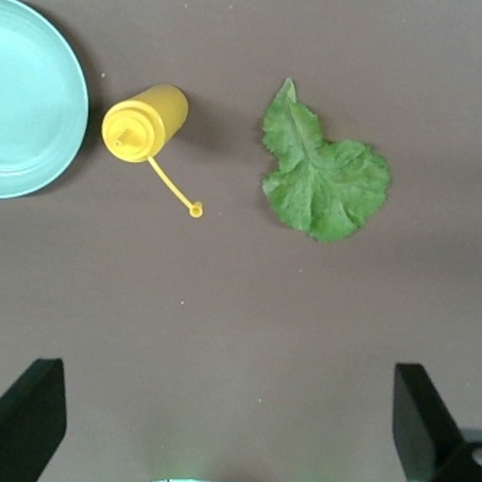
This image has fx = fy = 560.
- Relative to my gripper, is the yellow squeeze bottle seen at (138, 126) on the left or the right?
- left
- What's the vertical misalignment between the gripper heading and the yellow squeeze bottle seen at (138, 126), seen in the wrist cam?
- 64 millimeters up
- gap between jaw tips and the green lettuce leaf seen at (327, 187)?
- around 412 millimeters
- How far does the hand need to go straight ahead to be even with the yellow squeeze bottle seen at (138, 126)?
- around 253 millimeters
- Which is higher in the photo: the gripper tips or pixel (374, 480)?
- the gripper tips
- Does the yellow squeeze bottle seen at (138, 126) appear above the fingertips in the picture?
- yes
